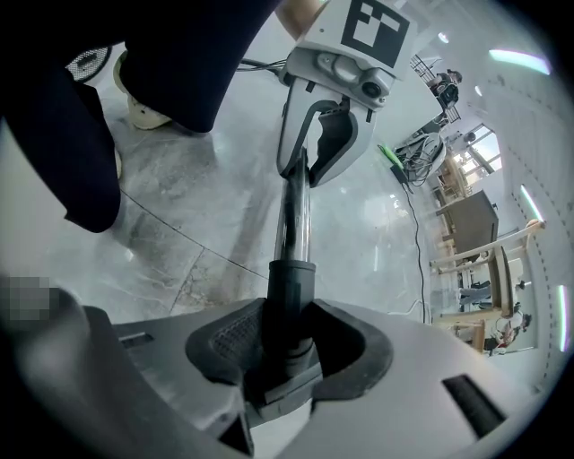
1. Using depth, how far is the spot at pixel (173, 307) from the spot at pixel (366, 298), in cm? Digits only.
32.7
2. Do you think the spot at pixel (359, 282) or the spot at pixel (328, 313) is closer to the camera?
spot at pixel (328, 313)
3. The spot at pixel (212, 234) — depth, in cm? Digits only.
16.5
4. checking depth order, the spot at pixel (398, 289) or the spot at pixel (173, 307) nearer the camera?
spot at pixel (173, 307)
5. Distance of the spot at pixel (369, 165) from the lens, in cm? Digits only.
48.3
